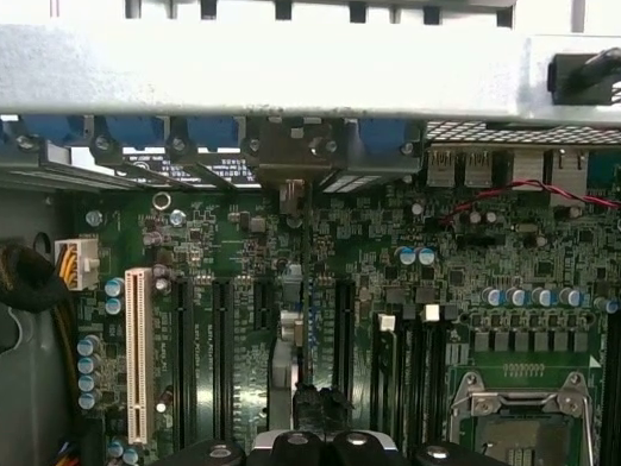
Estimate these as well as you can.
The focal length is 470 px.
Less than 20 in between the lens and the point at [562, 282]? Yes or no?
yes

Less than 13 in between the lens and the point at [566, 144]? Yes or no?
yes

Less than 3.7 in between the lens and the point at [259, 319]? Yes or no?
no

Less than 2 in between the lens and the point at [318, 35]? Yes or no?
no

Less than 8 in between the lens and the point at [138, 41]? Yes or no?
yes

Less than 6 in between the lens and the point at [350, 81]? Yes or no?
yes

